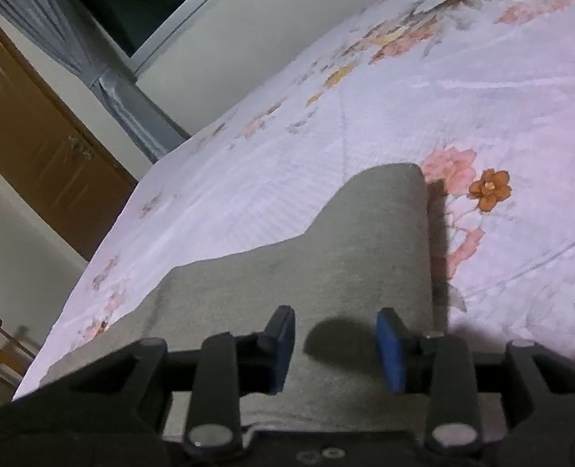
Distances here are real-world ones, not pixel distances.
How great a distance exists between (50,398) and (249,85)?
1.877m

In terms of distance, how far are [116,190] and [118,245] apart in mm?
1575

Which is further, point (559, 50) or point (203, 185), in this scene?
point (203, 185)

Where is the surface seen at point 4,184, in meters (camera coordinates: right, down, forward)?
(-2.223, -0.356, 2.684)

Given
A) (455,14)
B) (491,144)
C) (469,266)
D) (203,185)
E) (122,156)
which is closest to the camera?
(469,266)

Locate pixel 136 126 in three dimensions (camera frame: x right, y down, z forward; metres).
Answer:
(-0.740, -0.507, 1.878)

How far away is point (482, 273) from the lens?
0.549 feet

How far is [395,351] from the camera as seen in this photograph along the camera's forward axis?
0.096 meters

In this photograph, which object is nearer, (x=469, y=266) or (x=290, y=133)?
(x=469, y=266)

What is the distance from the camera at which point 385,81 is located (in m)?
0.441

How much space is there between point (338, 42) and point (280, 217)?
0.661 meters

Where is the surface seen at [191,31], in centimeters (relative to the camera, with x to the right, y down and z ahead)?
(-46.5, -91.4, 172.1)

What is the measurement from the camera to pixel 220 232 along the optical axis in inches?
18.47

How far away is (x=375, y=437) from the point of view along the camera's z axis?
0.060 meters

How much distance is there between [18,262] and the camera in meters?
2.657

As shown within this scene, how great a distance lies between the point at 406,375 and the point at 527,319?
8.0 cm

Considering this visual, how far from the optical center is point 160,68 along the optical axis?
1837 millimetres

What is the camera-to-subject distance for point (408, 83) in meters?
0.393

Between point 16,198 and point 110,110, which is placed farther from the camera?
point 16,198

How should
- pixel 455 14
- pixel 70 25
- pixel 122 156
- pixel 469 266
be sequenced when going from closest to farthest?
pixel 469 266 → pixel 455 14 → pixel 70 25 → pixel 122 156

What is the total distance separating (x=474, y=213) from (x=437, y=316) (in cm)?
6.1

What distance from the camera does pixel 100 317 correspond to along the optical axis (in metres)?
0.655

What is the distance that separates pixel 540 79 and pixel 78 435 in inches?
11.95
